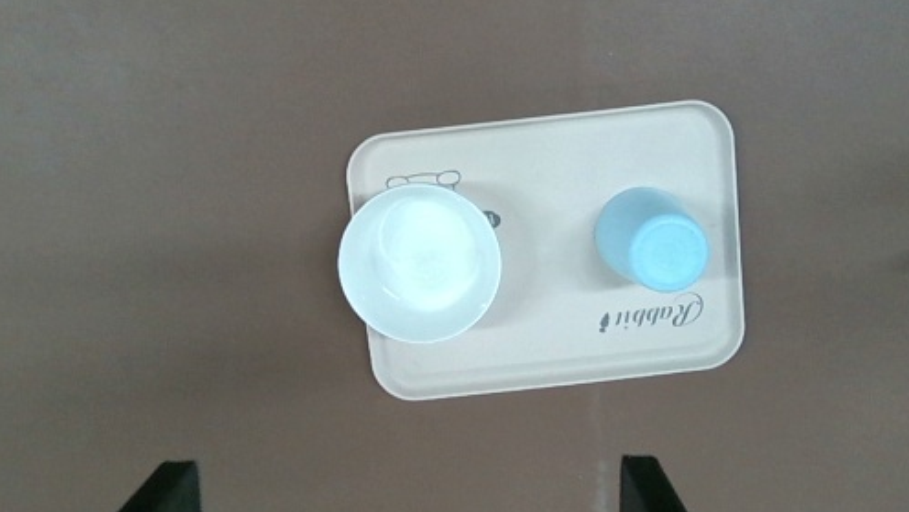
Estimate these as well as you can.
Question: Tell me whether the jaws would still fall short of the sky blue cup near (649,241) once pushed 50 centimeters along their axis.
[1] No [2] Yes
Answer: 1

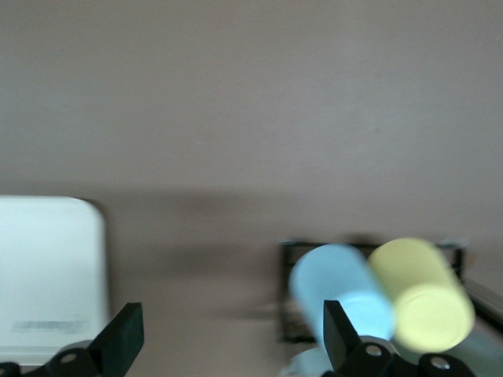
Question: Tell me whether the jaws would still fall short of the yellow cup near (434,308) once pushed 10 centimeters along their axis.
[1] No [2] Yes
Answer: 1

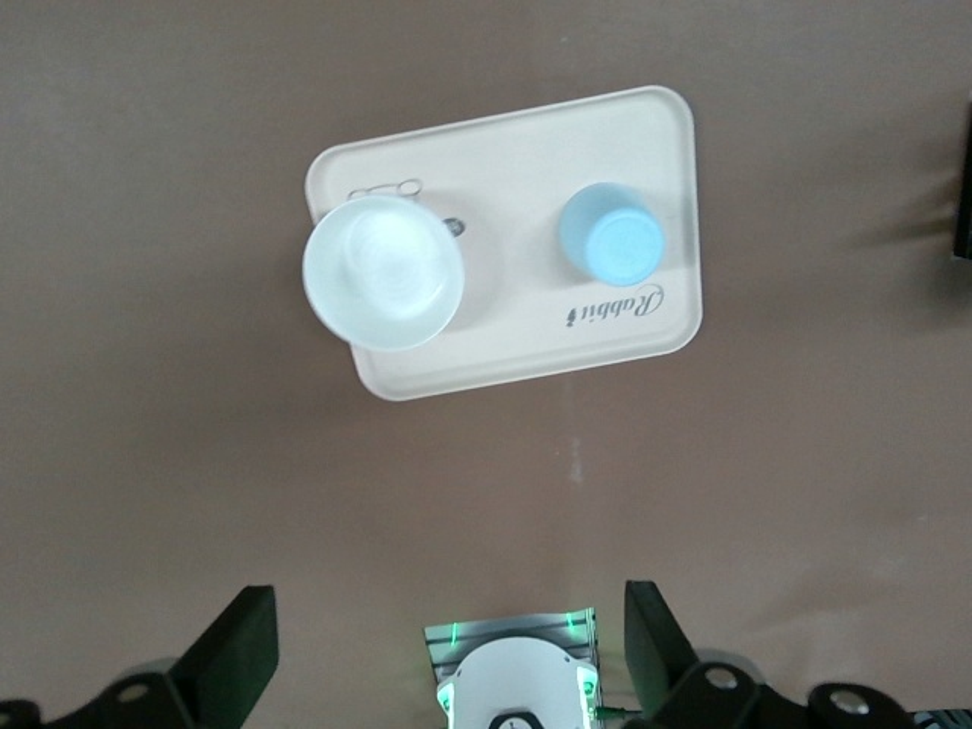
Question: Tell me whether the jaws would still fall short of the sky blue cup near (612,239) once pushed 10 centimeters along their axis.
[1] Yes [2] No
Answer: 1

